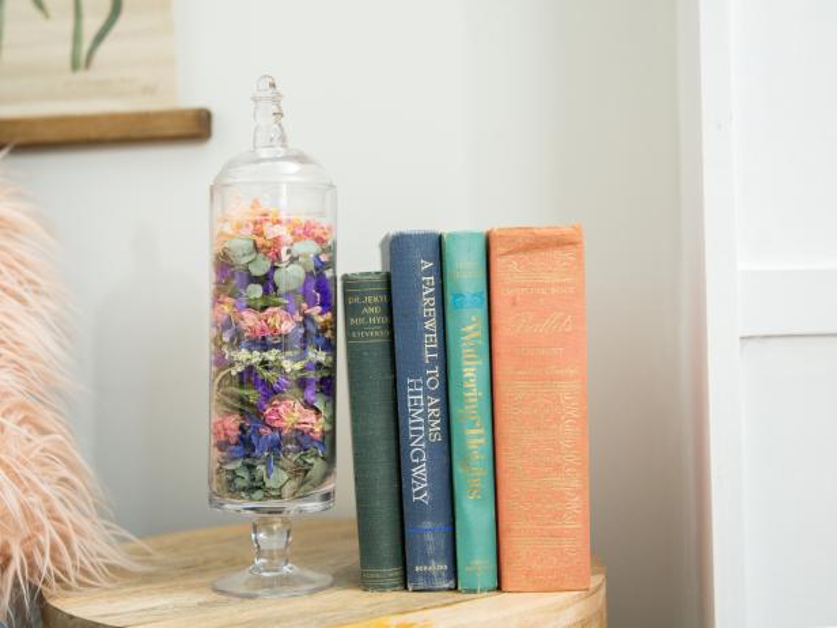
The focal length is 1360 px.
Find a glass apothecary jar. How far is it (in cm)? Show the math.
Position in the image: (271, 345)
Endpoints: (271, 80), (271, 594)
Span in the image = 594 - 80 = 514 px
Physical span ≈ 30.6 cm
Depth = focal length * physical span / span in the image = 1360 * 30.6 / 514 = 81.0 cm
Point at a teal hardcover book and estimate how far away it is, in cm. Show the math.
Position in the image: (469, 408)
Endpoints: (461, 231), (480, 590)
Span in the image = sqrt((480 - 461)^2 + (590 - 231)^2) = 360 px
Physical span ≈ 21.2 cm
Depth = focal length * physical span / span in the image = 1360 * 21.2 / 360 = 80.1 cm
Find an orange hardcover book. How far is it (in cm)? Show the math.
Position in the image: (540, 408)
Endpoints: (534, 229), (545, 590)
Span in the image = sqrt((545 - 534)^2 + (590 - 229)^2) = 361 px
Physical span ≈ 21.2 cm
Depth = focal length * physical span / span in the image = 1360 * 21.2 / 361 = 79.9 cm
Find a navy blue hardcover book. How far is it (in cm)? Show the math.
Position in the image: (423, 411)
Endpoints: (412, 231), (431, 590)
Span in the image = sqrt((431 - 412)^2 + (590 - 231)^2) = 360 px
Physical span ≈ 21.3 cm
Depth = focal length * physical span / span in the image = 1360 * 21.3 / 360 = 80.5 cm
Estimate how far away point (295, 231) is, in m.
0.813
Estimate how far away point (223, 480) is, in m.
0.815
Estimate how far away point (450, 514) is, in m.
0.811
